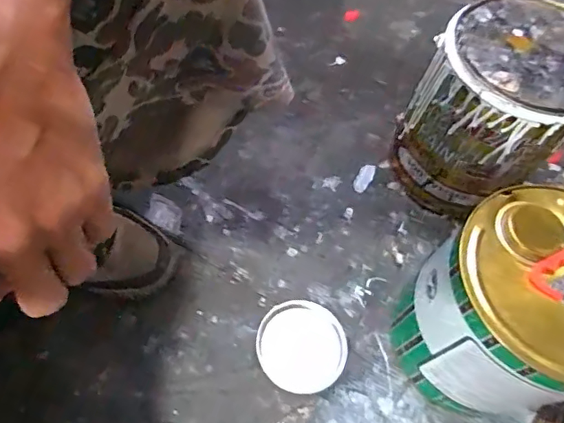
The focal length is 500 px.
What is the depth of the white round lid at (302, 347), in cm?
54.3
